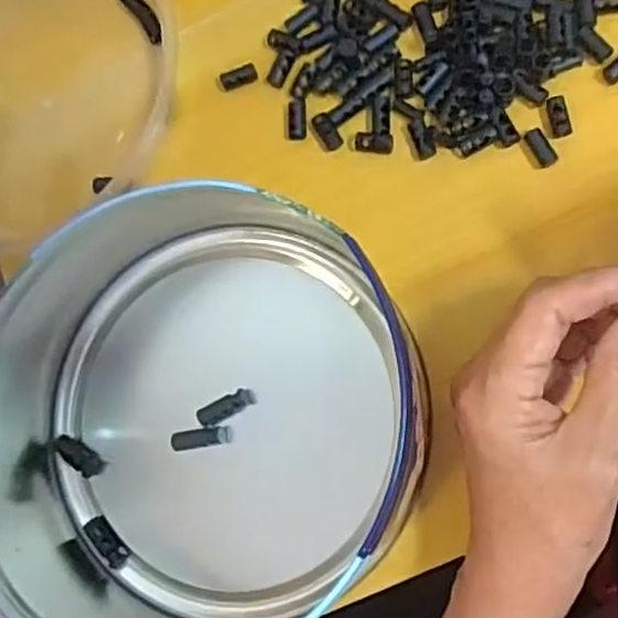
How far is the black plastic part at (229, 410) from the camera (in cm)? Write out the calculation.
Opposite edges: (199, 422), (253, 391)
True size: about 3.0 cm
Size in the image = sqrt((253 - 199)^2 + (422 - 391)^2) = 62 px
Focal length: about 710 px
Distance from the camera = focal length * true size / size in the image = 710 * 3.0 / 62 = 34.4 cm
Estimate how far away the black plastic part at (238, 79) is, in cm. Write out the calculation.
Opposite edges: (219, 84), (257, 70)
True size: about 2.1 cm
Size in the image = sqrt((257 - 219)^2 + (84 - 70)^2) = 40 px
Distance from the camera = focal length * true size / size in the image = 710 * 2.1 / 40 = 37.3 cm
